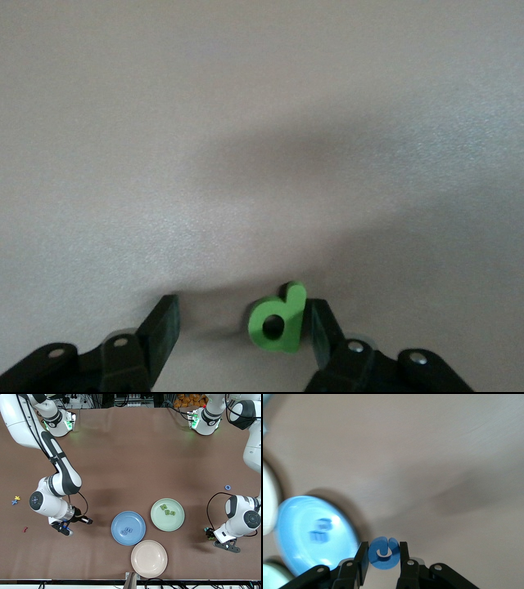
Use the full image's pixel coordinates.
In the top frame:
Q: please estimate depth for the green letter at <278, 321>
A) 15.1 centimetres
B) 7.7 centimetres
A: A)
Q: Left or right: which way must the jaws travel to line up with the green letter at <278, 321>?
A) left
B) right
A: B)
